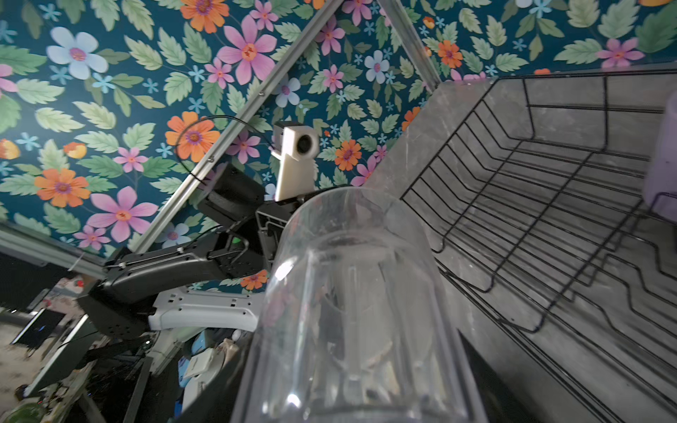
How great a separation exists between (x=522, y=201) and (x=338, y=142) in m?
0.549

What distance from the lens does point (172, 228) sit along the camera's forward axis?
0.675m

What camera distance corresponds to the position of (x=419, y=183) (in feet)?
2.026

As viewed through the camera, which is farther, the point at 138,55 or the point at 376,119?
the point at 376,119

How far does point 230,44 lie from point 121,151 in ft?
1.198

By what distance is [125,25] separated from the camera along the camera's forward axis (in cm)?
51.7

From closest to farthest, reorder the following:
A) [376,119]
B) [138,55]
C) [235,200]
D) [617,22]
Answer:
[235,200], [617,22], [138,55], [376,119]

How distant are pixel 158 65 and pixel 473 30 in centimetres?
76.7

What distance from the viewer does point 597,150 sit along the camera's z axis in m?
0.375

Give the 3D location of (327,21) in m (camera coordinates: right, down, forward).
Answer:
(-0.077, -0.482, 0.667)

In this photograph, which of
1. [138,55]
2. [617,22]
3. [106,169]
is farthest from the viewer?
[106,169]

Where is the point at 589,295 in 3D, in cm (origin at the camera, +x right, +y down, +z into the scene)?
(29.6, 10.9, 29.9)

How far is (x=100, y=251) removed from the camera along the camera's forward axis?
625mm

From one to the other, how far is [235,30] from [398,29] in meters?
0.468

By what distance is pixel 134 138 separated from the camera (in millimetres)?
580

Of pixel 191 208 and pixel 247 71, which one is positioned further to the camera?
pixel 191 208

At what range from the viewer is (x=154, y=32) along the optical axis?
53.8 cm

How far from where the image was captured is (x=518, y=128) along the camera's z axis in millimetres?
496

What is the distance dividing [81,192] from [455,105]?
3.222 ft

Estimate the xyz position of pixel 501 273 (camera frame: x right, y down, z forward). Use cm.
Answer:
(23.4, 10.4, 37.8)

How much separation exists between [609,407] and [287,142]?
1.398 feet

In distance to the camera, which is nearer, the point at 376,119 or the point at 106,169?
the point at 106,169

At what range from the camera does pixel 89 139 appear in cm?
54.9
